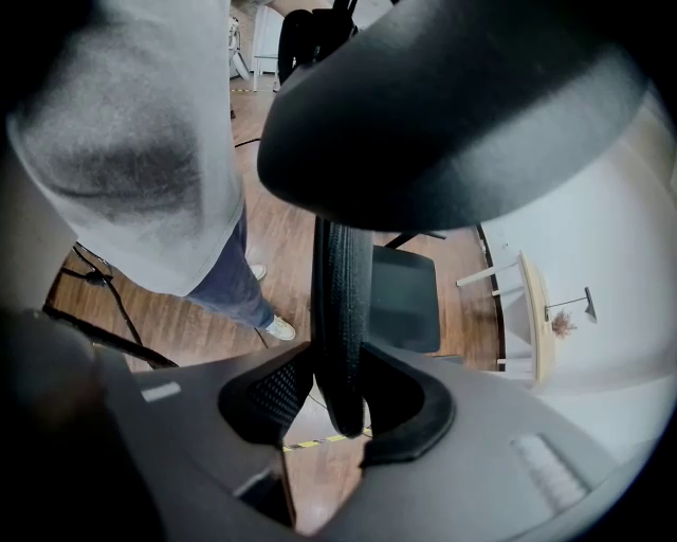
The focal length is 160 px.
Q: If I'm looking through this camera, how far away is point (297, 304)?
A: It's 0.946 meters away.
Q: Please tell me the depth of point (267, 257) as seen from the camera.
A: Close to 0.983 meters.
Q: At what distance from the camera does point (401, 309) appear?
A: About 0.642 meters from the camera.
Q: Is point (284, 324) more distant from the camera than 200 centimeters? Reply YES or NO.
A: NO
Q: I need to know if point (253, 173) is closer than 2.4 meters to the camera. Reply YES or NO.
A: YES
